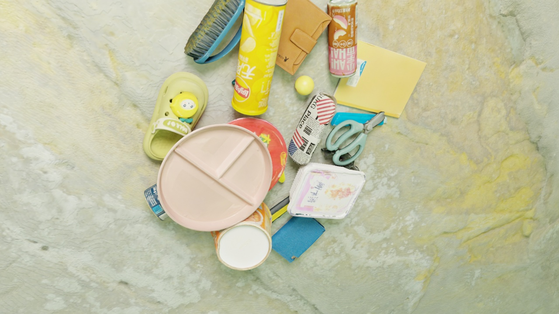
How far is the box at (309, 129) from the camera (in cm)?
86.7
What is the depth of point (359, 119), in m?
0.94
